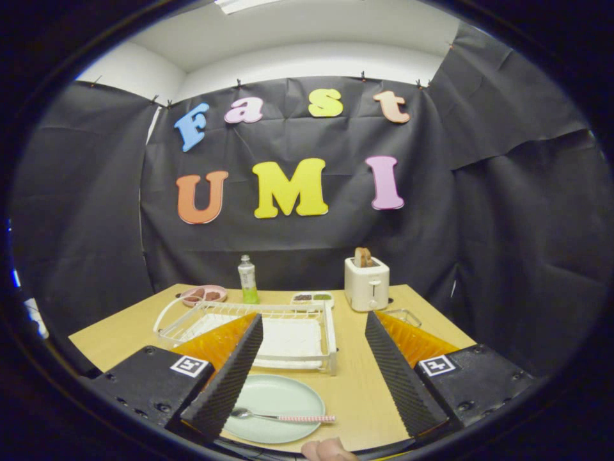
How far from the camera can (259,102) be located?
0.930 m

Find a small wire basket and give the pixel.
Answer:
[403,315]

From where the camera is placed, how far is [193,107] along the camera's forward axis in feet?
3.078

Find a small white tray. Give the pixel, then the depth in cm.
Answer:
[313,298], 73.1 cm

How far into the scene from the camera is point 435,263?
900 mm

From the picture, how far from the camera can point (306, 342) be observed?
440mm

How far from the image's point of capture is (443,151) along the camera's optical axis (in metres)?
0.867

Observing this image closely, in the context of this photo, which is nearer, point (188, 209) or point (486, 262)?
point (486, 262)

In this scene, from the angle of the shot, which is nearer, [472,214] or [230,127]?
[472,214]

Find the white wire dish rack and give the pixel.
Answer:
(291, 320)

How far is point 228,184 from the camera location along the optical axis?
94.2 cm

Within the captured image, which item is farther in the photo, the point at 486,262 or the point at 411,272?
the point at 411,272

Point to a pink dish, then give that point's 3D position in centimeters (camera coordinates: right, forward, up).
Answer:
[207,289], at (-45.0, 81.5, -29.7)

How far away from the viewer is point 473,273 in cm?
71.2

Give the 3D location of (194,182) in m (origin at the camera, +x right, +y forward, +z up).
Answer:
(-0.595, 0.940, 0.293)

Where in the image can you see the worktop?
(359, 390)

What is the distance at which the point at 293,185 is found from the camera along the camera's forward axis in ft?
3.073

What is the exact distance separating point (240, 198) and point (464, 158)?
3.723ft

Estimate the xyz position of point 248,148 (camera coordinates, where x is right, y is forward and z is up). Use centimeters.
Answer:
(-30.0, 93.9, 47.3)

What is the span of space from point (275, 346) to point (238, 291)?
49.0 centimetres

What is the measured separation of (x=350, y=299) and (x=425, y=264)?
53.3 centimetres

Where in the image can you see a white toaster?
[366, 283]

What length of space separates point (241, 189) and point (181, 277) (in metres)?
0.630
